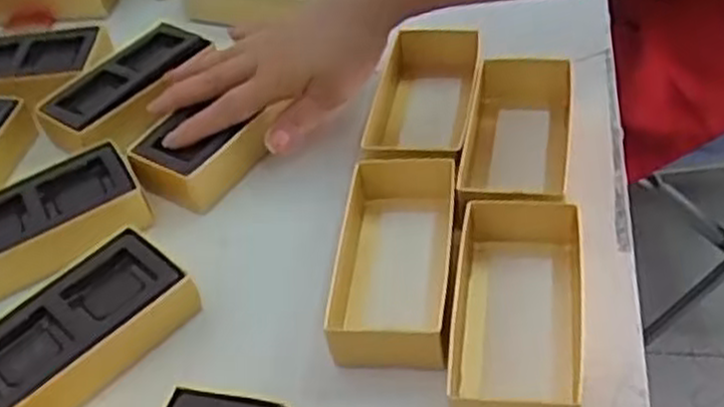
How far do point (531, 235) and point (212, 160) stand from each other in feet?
0.62

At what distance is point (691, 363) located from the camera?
1.18 meters

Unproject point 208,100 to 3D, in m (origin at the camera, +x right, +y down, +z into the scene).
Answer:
(-0.095, -0.063, 0.497)

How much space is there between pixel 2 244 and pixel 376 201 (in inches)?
8.37

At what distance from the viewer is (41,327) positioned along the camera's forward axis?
15.96 inches

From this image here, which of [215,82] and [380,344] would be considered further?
[215,82]

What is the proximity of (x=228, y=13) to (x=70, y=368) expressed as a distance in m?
0.32

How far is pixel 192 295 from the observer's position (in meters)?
0.42

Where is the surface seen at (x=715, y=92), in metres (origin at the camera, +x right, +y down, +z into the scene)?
(0.344, -0.107, 0.791)

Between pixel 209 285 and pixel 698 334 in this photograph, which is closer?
pixel 209 285

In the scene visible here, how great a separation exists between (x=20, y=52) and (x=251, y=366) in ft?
0.99

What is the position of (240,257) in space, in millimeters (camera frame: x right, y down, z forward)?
(-72, 32, 476)

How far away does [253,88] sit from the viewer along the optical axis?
0.48 m

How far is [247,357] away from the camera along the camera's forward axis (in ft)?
1.52

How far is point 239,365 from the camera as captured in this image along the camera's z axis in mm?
460

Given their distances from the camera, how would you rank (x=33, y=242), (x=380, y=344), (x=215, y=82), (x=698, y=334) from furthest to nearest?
(x=698, y=334)
(x=215, y=82)
(x=33, y=242)
(x=380, y=344)

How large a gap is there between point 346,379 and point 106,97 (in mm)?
255

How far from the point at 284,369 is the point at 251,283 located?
0.05 metres

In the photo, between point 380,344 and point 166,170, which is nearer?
point 380,344

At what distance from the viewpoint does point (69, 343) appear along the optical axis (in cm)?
39.9

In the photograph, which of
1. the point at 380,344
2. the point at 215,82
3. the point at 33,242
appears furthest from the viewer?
the point at 215,82

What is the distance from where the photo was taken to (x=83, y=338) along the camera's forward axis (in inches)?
15.79

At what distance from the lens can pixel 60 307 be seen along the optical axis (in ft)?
1.35
